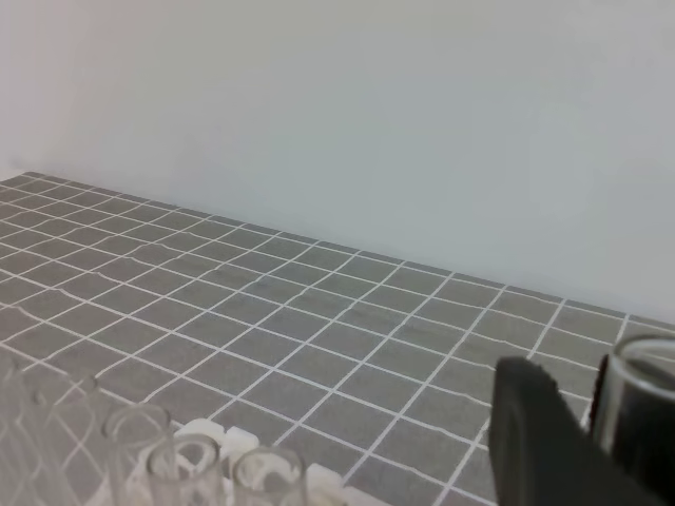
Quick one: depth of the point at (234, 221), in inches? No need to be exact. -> 27 in
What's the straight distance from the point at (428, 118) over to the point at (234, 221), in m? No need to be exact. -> 0.25 m
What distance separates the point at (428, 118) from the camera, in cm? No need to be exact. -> 53 cm
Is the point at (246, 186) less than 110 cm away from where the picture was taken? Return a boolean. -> True
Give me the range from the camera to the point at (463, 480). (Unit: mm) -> 335 mm
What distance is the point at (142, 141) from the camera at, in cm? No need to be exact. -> 72 cm
